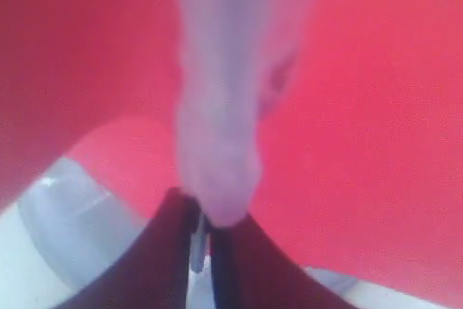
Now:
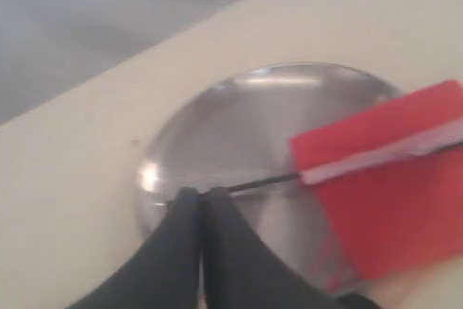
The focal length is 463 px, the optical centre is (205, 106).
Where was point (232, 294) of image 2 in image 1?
on the gripper
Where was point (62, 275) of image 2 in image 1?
out of view
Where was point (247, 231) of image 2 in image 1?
on the gripper
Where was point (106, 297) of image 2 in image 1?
on the gripper
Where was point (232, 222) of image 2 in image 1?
on the gripper
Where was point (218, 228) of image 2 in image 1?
on the gripper
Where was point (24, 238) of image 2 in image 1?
out of view
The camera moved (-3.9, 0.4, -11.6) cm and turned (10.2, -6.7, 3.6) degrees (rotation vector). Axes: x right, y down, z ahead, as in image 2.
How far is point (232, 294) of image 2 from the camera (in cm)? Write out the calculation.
In image 1: it moves with the camera, so can't triangulate
Depth ≈ 6.8 cm
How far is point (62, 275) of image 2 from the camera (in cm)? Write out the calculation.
In image 1: out of view, so can't triangulate
Depth ≈ 41.6 cm
